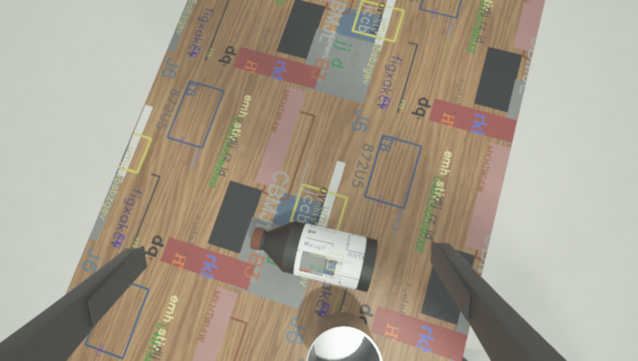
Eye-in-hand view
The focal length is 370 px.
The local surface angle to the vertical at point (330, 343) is 90°.
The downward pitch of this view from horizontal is 79°.
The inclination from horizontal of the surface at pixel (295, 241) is 13°.
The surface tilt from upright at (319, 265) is 65°.
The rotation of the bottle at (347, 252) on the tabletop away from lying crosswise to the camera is 13°.
